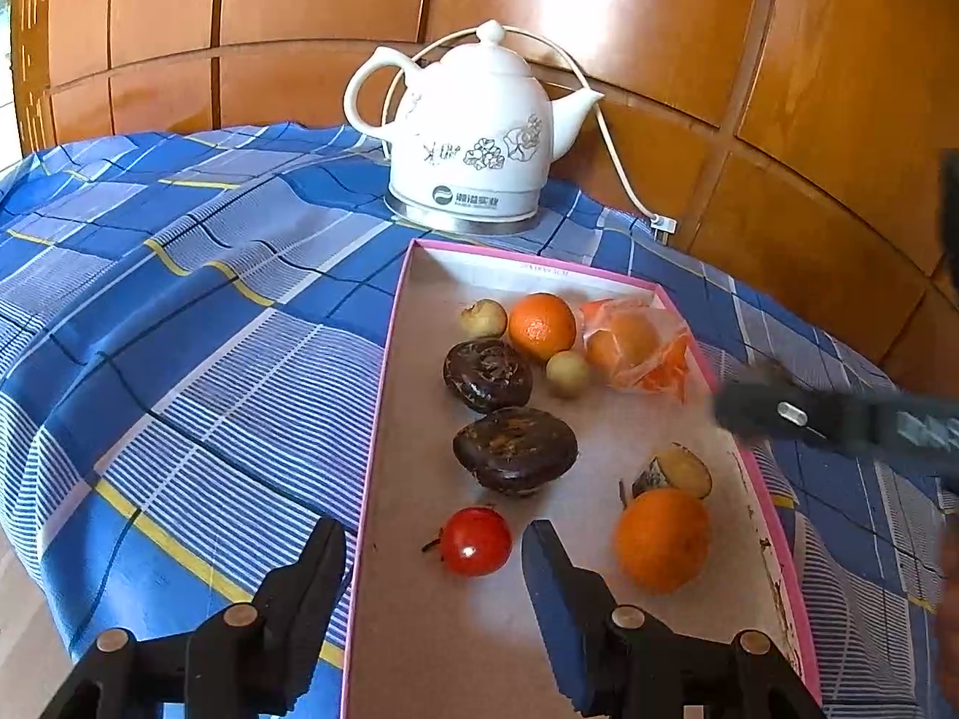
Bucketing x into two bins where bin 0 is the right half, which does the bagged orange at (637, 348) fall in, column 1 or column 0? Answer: Column 0.
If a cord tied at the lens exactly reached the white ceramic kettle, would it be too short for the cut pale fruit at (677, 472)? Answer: No.
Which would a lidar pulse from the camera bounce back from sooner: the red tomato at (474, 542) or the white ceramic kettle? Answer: The red tomato.
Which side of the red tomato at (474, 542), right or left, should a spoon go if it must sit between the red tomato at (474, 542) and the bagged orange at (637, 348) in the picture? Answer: Right.
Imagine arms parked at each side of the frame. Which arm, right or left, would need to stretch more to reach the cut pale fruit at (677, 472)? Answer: Left.
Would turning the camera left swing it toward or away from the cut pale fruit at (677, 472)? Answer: Away from.
